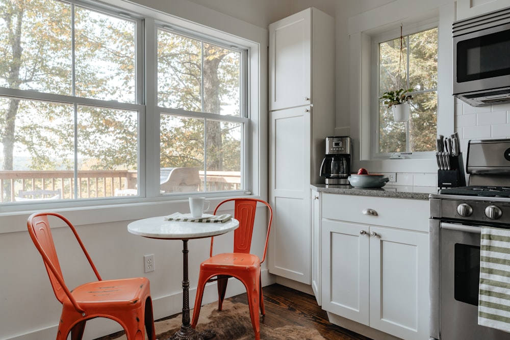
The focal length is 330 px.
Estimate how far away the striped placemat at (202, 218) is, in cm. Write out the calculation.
Edge pixels: (165, 216), (231, 218)
Physical size ~ 38.9 cm
Apparent size = sqrt((231 - 165)**2 + (218 - 216)**2) = 66 px
Distance = focal length * physical size / apparent size = 330 * 38.9 / 66 = 194.5 cm
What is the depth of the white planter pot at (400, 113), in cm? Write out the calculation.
Edge pixels: (401, 103), (401, 122)
Physical size ~ 14.1 cm
Apparent size = 122 - 103 = 19 px
Distance = focal length * physical size / apparent size = 330 * 14.1 / 19 = 244.9 cm
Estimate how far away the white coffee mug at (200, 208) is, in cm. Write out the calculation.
Edge pixels: (198, 196), (198, 218)
Physical size ~ 12.6 cm
Apparent size = 218 - 196 = 22 px
Distance = focal length * physical size / apparent size = 330 * 12.6 / 22 = 189.0 cm
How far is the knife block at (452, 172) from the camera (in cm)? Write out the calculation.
Edge pixels: (446, 152), (446, 187)
Physical size ~ 21.1 cm
Apparent size = 187 - 152 = 35 px
Distance = focal length * physical size / apparent size = 330 * 21.1 / 35 = 198.9 cm
